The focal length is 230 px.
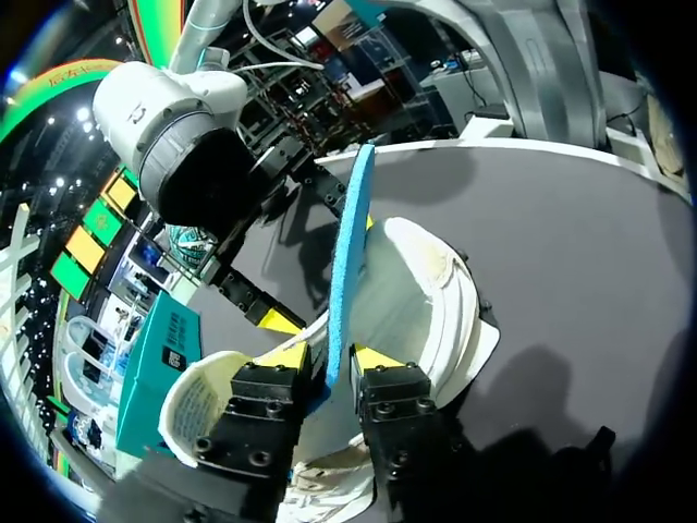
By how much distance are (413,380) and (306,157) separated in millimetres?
157

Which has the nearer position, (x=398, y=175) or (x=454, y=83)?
(x=398, y=175)

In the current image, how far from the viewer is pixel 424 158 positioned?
35.1 cm

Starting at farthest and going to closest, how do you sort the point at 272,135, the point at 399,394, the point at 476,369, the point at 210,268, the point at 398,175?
the point at 272,135 > the point at 398,175 > the point at 210,268 > the point at 476,369 > the point at 399,394

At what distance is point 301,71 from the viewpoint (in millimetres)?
1907

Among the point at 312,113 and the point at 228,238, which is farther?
the point at 312,113

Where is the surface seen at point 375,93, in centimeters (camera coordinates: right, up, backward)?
(52.7, 249.4, -276.4)

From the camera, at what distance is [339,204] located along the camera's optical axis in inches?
6.76

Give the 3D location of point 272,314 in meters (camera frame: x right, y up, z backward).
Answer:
(-0.051, -0.042, -0.169)

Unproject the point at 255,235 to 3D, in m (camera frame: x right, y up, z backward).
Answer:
(-0.248, 0.071, -0.645)

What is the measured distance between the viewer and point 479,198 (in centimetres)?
22.7

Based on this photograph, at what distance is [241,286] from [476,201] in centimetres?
26.0

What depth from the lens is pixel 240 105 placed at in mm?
238

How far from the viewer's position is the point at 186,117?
0.289 ft

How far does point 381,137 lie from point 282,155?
9.269 ft

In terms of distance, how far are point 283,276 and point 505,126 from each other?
88.4cm

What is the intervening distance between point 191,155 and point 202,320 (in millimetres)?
594

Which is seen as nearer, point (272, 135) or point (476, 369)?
point (476, 369)

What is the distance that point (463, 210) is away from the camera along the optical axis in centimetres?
23.4

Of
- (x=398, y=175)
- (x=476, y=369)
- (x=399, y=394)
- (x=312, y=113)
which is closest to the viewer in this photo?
(x=399, y=394)

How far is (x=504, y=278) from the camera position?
0.16 metres

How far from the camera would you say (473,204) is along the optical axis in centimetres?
23.0

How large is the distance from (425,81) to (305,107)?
5.549 feet
